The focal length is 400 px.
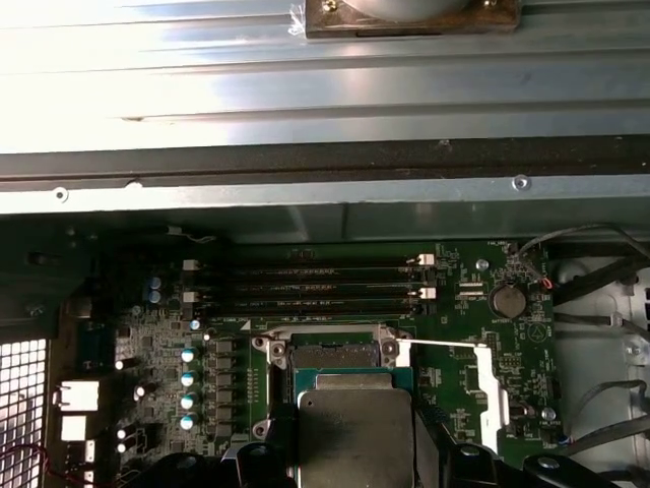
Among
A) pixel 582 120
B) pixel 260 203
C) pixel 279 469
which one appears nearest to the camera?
pixel 279 469

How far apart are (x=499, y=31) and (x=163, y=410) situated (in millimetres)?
359

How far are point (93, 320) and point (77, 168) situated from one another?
17.6 centimetres

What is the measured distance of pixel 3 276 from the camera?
0.557 feet

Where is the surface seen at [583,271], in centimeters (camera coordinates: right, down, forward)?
(17.7, 1.5, 27.3)

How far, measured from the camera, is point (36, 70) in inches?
12.20

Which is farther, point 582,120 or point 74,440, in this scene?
point 582,120

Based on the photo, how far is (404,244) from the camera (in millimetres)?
263

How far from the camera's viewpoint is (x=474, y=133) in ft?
0.955

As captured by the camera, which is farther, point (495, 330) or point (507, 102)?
point (507, 102)

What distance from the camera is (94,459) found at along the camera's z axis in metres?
0.242

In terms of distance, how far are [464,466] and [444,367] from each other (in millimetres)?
163

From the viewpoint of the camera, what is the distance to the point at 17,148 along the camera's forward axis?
0.990 ft

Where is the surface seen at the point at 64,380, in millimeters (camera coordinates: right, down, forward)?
(-155, 78, 237)

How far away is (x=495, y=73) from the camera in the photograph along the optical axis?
295 millimetres

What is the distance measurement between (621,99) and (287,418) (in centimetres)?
32.1

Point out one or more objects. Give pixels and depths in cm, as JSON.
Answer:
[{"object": "cpu", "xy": [355, 438], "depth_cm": 14.1}, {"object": "coin battery", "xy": [507, 299], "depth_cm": 25.3}]

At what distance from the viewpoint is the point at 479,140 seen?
11.8 cm
